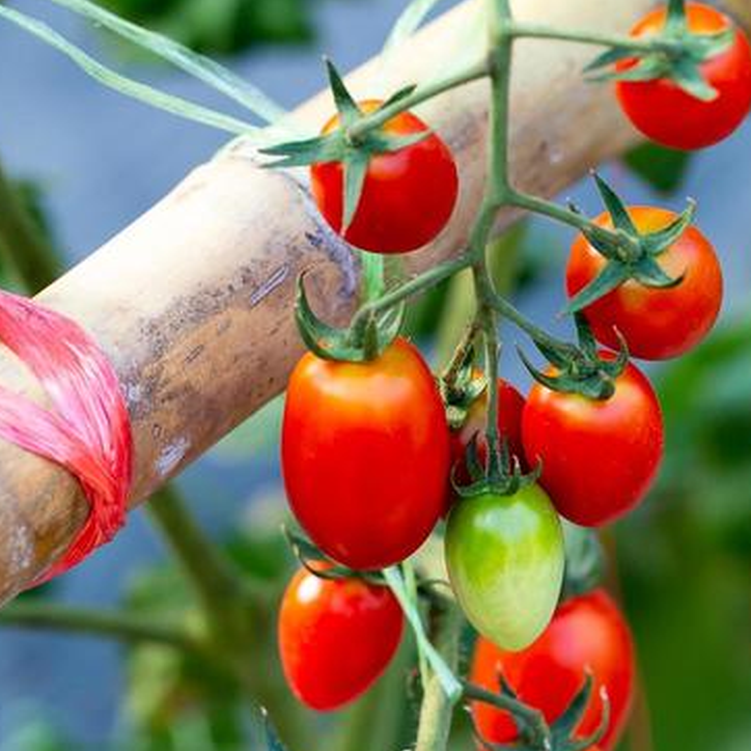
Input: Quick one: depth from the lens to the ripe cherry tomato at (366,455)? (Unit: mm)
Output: 591 millimetres
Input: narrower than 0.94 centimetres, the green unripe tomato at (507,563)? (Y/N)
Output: N
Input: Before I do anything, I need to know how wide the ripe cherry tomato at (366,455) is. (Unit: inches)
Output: 1.2 inches
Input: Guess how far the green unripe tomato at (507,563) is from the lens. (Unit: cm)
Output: 59.9 centimetres
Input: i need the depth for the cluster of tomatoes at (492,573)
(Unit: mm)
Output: 600 millimetres
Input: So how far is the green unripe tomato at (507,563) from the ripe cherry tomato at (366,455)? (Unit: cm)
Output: 3.2 centimetres
